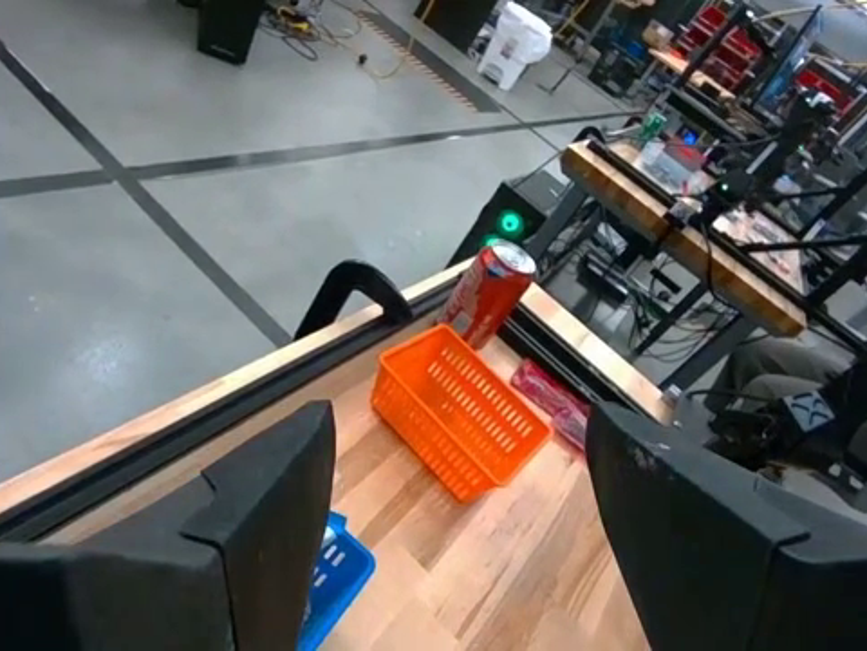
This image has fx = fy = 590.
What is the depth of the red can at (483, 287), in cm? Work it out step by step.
Physical size ≈ 6.4 cm
Edges: (463, 273), (512, 308)
Apparent size = √((512 - 463)² + (308 - 273)²) = 60 px
Distance = focal length × physical size / apparent size = 590 × 6.4 / 60 = 62.9 cm
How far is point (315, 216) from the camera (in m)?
2.413
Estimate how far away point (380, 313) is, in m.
0.624
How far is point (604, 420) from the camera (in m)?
0.098
